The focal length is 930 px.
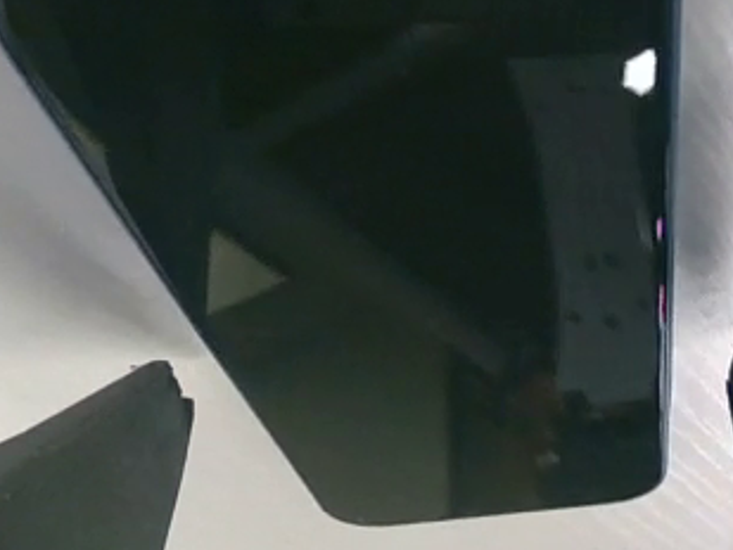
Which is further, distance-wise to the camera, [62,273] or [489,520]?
[489,520]

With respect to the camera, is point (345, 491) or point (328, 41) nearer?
point (328, 41)

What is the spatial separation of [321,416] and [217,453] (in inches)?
1.25

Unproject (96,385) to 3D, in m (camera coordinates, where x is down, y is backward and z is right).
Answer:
(0.019, -0.169, -0.047)

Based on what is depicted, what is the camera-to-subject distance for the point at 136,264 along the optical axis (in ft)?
0.46

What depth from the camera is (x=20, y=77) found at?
114 mm

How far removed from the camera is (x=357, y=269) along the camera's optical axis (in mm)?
132

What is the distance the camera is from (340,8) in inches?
3.88

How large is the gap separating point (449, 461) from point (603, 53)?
3.87 inches

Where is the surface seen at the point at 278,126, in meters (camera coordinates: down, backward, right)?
(-0.018, -0.111, -0.010)

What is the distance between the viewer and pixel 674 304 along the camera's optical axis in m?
0.15

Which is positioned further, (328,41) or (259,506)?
(259,506)

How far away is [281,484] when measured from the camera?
7.82 inches

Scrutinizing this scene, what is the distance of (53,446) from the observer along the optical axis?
10.8 cm

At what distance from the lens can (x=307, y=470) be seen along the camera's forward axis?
7.23 inches

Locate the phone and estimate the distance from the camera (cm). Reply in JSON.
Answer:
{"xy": [392, 152], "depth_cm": 11.5}

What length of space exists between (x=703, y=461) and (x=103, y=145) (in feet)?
0.45

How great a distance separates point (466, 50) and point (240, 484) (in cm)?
12.4
